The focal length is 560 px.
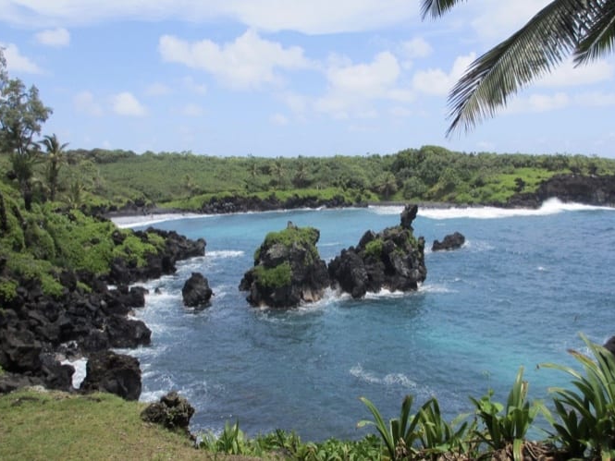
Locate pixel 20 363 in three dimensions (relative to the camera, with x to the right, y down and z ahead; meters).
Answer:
(-12.11, 5.63, 23.63)

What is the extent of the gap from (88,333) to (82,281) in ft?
35.1

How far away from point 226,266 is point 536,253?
33892 mm

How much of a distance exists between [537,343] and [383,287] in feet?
49.3

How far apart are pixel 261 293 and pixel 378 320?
9234 mm

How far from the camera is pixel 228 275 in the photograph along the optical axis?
53.6 metres

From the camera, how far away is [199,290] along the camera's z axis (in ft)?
139

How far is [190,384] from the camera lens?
2742 centimetres

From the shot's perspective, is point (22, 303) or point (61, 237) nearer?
point (22, 303)

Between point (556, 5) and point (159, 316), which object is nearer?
point (556, 5)

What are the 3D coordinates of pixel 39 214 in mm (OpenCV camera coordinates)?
(-22475, -1316, 46904)

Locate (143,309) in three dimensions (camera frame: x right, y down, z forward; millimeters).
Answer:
(-12222, 5871, 41837)

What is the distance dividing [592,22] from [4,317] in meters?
28.8

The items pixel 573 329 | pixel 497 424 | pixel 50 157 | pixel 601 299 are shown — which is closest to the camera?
pixel 497 424

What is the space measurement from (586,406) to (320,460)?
5464 millimetres

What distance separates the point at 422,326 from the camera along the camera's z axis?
36762mm

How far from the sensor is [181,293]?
4641 cm

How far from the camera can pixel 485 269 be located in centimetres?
5413

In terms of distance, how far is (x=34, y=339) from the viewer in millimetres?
28125

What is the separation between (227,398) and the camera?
25839 mm

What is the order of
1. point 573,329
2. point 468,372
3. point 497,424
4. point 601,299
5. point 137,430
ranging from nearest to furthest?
point 497,424, point 137,430, point 468,372, point 573,329, point 601,299

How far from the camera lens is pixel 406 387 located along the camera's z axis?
26683 mm

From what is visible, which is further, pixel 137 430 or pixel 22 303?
pixel 22 303
